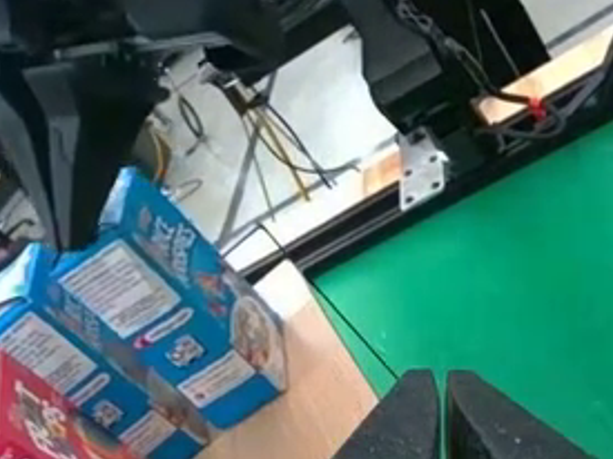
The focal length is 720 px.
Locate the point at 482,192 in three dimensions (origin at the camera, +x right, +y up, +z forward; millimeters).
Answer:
(167, 35, 676)

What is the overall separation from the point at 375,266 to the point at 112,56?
436mm

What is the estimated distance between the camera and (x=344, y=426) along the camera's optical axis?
0.321m

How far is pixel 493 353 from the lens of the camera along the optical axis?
0.507m

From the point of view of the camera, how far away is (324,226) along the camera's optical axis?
0.798 m

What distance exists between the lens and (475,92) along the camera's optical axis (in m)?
0.651

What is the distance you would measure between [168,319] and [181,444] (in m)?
0.071

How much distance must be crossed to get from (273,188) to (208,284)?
3.050 m

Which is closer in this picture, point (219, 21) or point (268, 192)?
point (219, 21)

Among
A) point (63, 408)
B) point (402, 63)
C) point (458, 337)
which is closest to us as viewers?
point (63, 408)

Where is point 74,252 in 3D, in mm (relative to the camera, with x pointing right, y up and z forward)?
(-103, -11, 335)

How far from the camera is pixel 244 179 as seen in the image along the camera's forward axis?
3.664 m

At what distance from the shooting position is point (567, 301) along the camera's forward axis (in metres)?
0.499

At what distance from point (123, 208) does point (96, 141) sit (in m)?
0.039

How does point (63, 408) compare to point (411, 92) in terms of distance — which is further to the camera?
point (411, 92)

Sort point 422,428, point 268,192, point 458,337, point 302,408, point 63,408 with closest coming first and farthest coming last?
point 422,428, point 63,408, point 302,408, point 458,337, point 268,192

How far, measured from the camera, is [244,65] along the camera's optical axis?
313mm

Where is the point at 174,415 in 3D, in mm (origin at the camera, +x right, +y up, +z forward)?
(-66, -95, 371)

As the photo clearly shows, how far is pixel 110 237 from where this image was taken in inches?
13.05

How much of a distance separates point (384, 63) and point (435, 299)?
20.7 cm

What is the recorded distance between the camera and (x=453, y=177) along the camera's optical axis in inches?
27.15

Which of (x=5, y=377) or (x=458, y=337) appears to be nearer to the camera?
(x=5, y=377)

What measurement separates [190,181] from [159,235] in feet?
12.378
